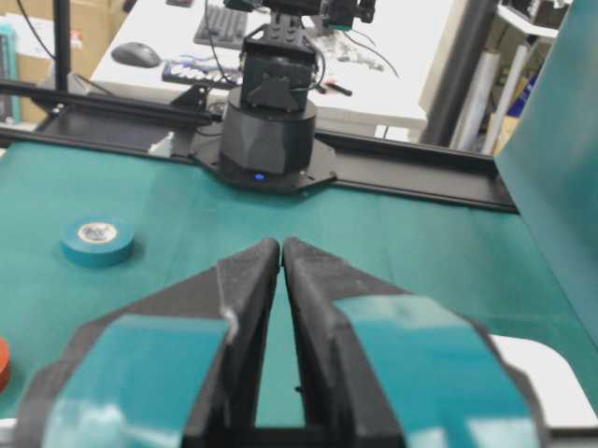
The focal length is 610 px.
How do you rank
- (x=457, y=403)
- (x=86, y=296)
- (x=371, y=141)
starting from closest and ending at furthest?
(x=457, y=403) → (x=86, y=296) → (x=371, y=141)

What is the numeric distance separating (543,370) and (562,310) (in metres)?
0.158

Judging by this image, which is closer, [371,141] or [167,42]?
[371,141]

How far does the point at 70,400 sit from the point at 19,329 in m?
0.493

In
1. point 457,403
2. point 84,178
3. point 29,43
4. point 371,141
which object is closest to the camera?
point 457,403

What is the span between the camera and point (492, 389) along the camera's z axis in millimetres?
79

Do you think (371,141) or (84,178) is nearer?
(84,178)

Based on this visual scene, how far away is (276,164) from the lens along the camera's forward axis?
0.807m

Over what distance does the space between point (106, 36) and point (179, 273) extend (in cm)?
245.0

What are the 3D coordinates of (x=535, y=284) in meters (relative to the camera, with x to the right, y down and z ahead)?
(0.284, 0.061, 0.717)

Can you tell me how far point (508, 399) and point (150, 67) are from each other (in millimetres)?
1230

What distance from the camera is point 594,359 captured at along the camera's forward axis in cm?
61.0

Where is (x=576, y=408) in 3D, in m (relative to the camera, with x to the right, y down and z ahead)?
(0.235, 0.147, 0.506)

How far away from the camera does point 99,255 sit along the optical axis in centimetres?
60.9

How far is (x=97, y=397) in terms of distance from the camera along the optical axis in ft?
0.255

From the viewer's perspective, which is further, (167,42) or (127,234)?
(167,42)

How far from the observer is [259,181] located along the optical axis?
0.792m

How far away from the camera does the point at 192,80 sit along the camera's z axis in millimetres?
1174

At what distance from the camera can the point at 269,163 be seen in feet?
2.640

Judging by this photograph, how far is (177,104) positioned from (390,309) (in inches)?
37.27

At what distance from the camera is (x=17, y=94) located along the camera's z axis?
0.945m

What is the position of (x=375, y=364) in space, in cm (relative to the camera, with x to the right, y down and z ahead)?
(1.1, 1.8, 8.1)

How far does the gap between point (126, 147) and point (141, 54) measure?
0.443 m
